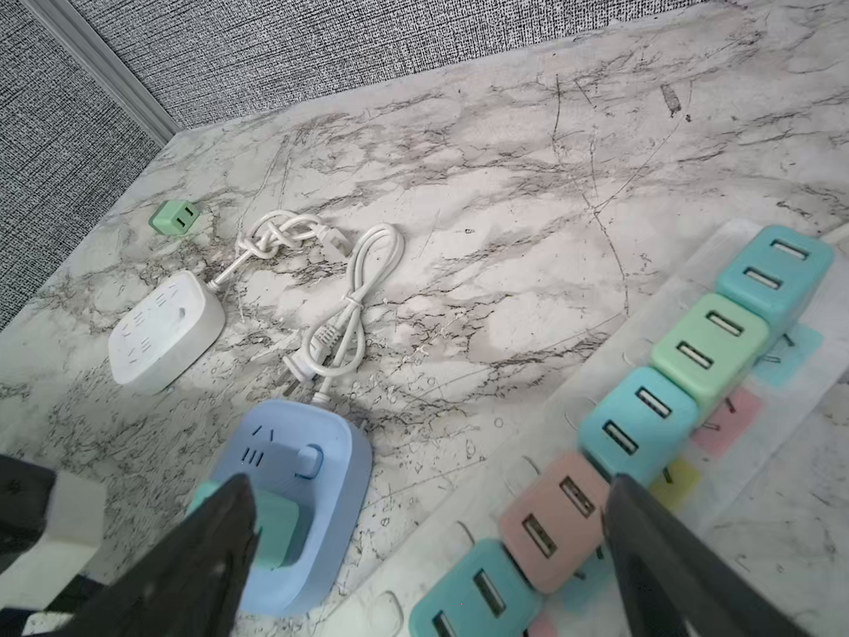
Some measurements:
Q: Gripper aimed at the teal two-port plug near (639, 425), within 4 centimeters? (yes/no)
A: No.
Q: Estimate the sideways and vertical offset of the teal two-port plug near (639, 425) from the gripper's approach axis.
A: Go 0.075 meters right and 0.024 meters down.
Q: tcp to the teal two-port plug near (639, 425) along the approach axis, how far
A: About 0.046 meters, forward only.
